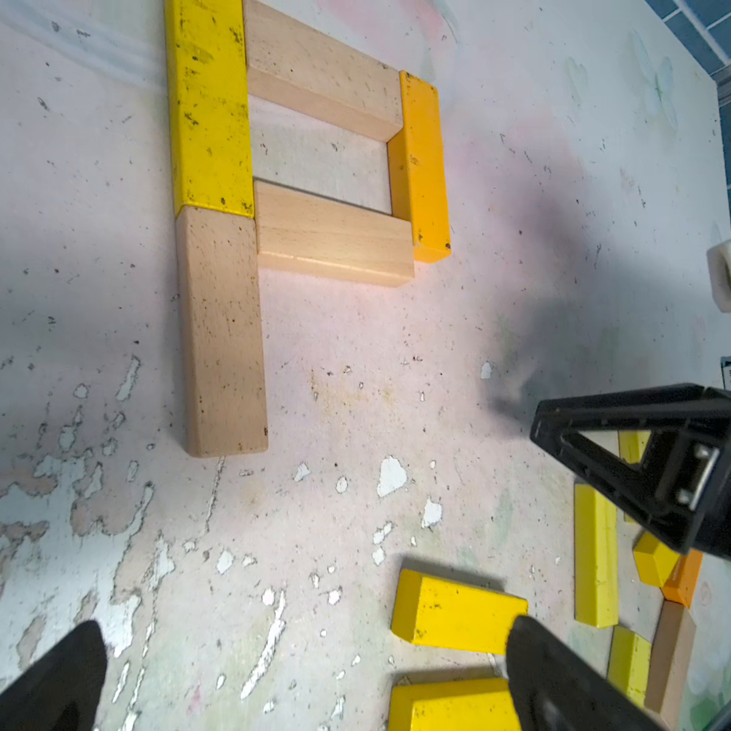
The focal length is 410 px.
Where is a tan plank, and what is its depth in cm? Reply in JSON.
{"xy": [308, 72], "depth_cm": 18.6}
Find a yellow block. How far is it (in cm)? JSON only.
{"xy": [450, 615], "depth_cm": 20.4}
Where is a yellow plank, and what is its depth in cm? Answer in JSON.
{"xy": [418, 145], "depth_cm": 21.9}
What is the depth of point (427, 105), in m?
0.226
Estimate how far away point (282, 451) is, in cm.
18.0
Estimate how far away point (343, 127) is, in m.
0.211
